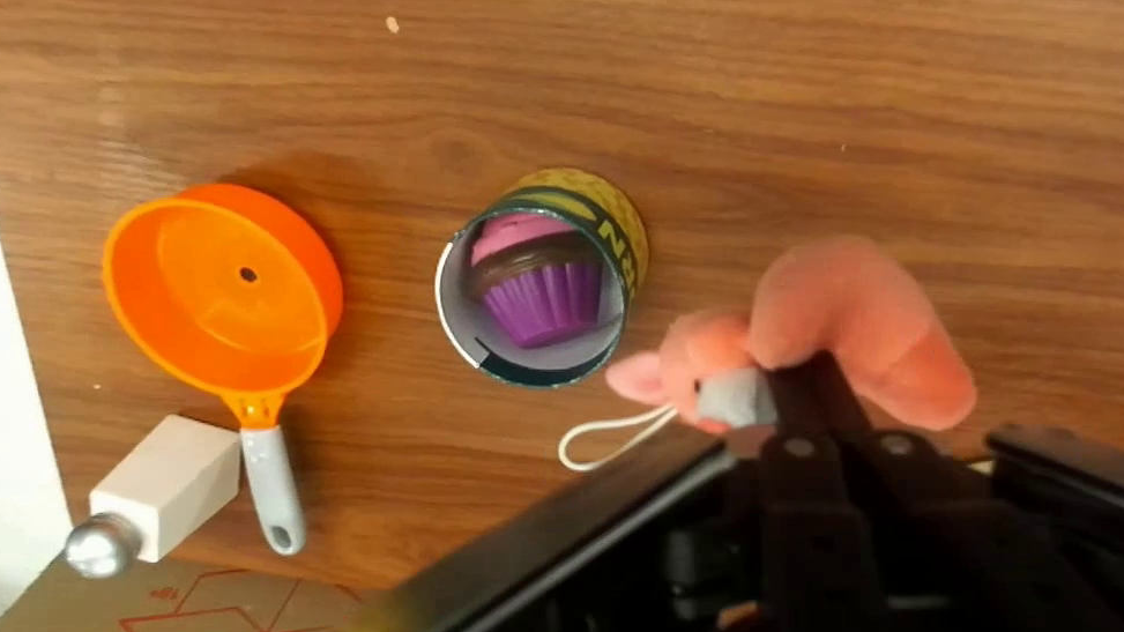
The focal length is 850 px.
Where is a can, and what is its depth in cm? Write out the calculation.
Position in the image: (562, 193)
Edge pixels: (498, 378), (582, 171)
Size in pixels = sqrt((582 - 498)**2 + (378 - 171)**2) = 223 px
Actual size ~ 7.9 cm
Distance from the camera = focal length * actual size / size in pixels = 850 * 7.9 / 223 = 30.1 cm
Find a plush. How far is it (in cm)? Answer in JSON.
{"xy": [839, 303], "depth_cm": 16.7}
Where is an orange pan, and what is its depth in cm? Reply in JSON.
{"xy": [223, 283], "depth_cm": 35.1}
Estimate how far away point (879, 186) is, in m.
0.301
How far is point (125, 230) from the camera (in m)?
0.317
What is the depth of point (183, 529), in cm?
36.0
